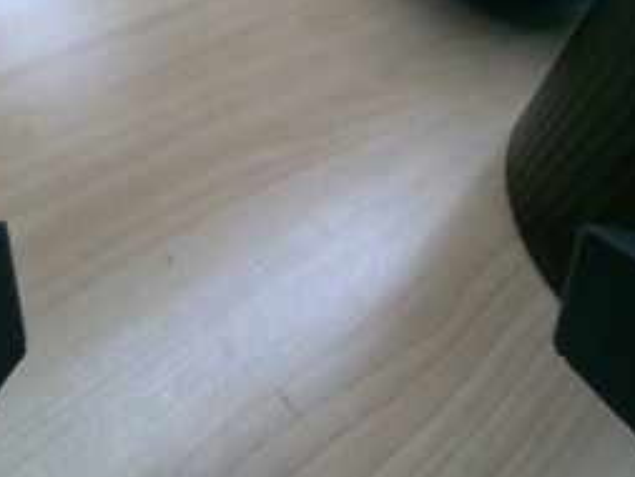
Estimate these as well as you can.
Query: Estimate the extra distance from the camera to the surface at <224, 224> compared with the surface at <202, 445>. Use a full sentence.
Result: The offset in depth of the surface at <224, 224> relative to the surface at <202, 445> is 4.6 centimetres.
Query: Estimate the camera's range to the surface at <558, 214>. Use a full sentence.
Result: The image puts the surface at <558, 214> at a depth of 22.7 centimetres.
Query: Along the viewing direction, how far away is the surface at <432, 287>? Use a full sentence.
Result: From where the picture was taken, the surface at <432, 287> is about 23.1 centimetres away.
Query: Quick check: how far is the surface at <116, 164> from the surface at <202, 445>? Use a full sentence.
Result: The segment joining the surface at <116, 164> and the surface at <202, 445> has a length of 12.5 centimetres.
Query: Looking at this photo, what's the depth of the surface at <116, 164>? Tell me briefly.
Result: The depth of the surface at <116, 164> is 23.2 centimetres.
Query: Work out how far the surface at <320, 284> is from the camera's viewpoint. Tell me briefly.
Result: The surface at <320, 284> sits 22.1 centimetres from the camera.
